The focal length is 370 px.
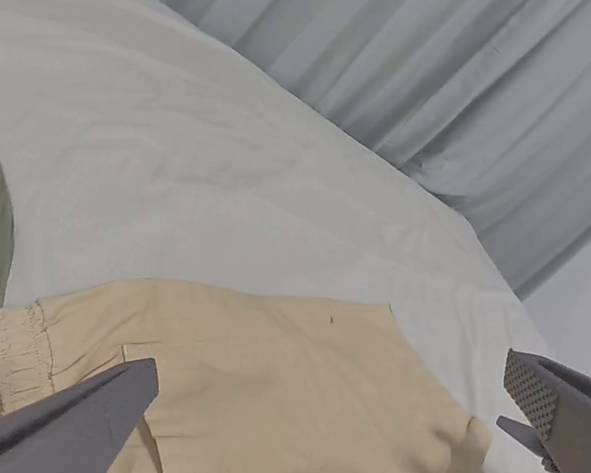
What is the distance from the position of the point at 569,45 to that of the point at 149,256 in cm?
151.6

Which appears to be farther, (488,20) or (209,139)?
(488,20)

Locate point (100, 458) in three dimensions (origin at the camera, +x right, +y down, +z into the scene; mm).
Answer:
(-44, 51, 74)

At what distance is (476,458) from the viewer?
15.50 inches

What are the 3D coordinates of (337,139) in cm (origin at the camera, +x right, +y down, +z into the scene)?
(12.5, -28.9, 108.8)

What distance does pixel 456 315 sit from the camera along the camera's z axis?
0.719 meters

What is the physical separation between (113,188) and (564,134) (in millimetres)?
1678

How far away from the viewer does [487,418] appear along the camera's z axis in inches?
19.65

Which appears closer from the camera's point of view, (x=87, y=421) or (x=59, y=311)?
(x=87, y=421)

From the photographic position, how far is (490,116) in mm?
1240

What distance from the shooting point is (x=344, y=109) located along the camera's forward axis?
4.024 ft

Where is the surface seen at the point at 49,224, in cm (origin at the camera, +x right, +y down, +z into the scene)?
(-20.2, -0.4, 27.8)

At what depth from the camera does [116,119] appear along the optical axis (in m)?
0.423

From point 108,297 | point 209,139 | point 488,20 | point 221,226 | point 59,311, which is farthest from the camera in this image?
point 488,20

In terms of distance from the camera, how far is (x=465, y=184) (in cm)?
143.3

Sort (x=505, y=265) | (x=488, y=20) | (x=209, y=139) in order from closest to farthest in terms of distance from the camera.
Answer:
(x=209, y=139)
(x=488, y=20)
(x=505, y=265)

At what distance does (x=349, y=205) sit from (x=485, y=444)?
49.8 centimetres

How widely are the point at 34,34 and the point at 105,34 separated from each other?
6.13 inches

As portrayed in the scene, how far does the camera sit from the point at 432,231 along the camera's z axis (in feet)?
3.474

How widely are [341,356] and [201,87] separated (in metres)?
0.543

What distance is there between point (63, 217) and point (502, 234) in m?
1.845

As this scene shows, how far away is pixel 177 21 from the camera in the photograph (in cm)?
83.9

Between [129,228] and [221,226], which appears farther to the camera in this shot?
[221,226]
